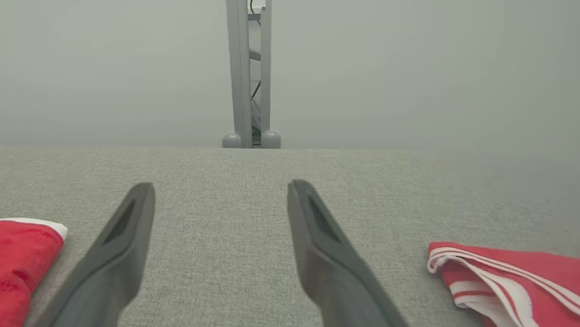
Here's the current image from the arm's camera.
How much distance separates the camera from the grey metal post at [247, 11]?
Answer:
467 millimetres
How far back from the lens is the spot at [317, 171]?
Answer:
392 millimetres
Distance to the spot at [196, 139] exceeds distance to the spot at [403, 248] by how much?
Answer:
268 millimetres
